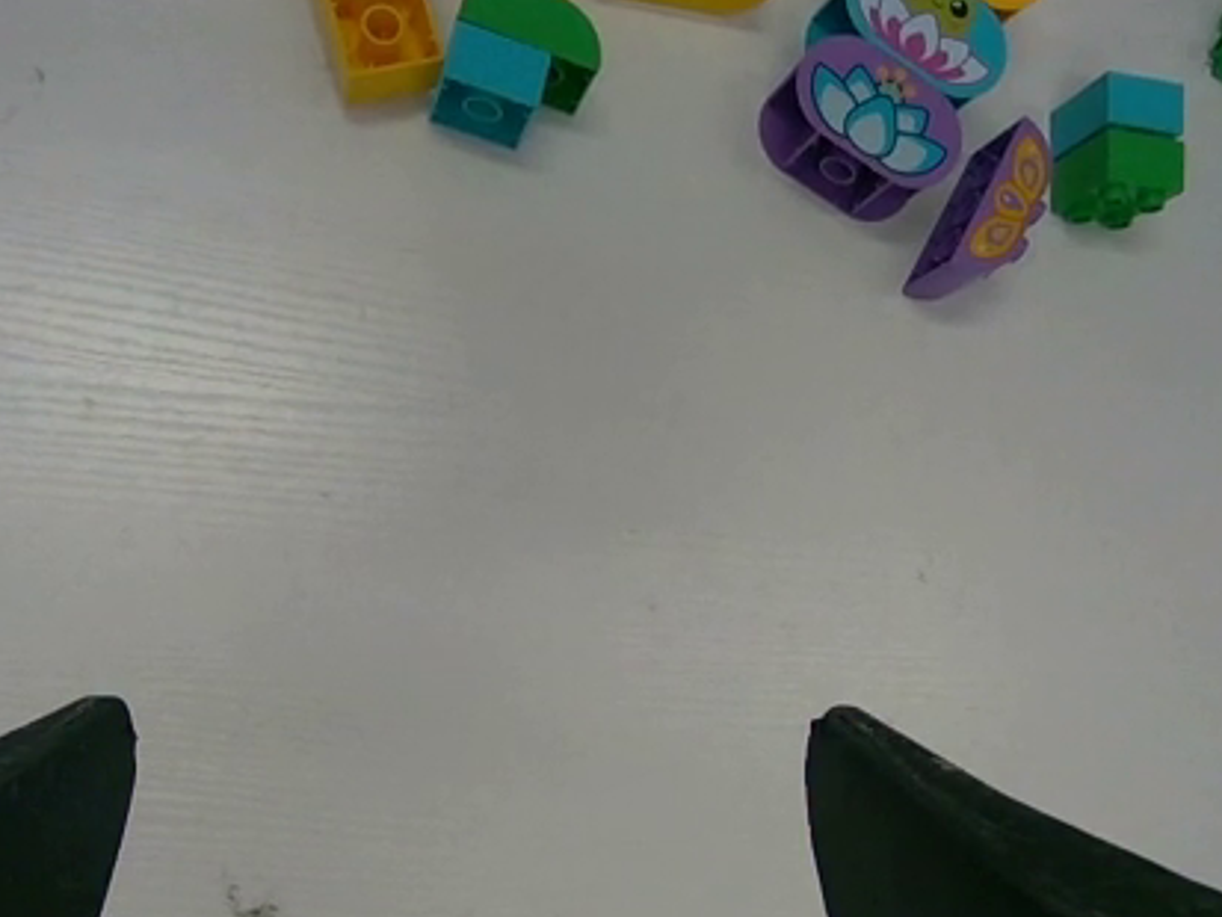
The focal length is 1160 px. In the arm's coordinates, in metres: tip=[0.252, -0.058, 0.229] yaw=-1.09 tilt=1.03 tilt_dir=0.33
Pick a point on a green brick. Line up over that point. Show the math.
Green brick: pixel (1122, 176)
Where the gripper would land: (326, 735)
Error right in the image: about 0.268 m
Error up in the image: about 0.194 m
Image right, in the arm's axes = (cos(yaw), sin(yaw)) = (cos(-1.09), sin(-1.09)) = (0.462, -0.887)
Image up, in the arm's axes = (-sin(yaw), cos(yaw)) = (0.887, 0.462)
Move = error right * image right + error up * image up = 0.268 * (0.462, -0.887) + 0.194 * (0.887, 0.462) = (0.296, -0.148) m
Goal = tip + move = (0.252, -0.058) + (0.296, -0.148) = (0.548, -0.206) m
Distance to move = sqrt(0.296^2 + (-0.148)^2) = 0.331 m
Lined up before the move (within 0.02 m)? 0.331 >= 0.02, so no
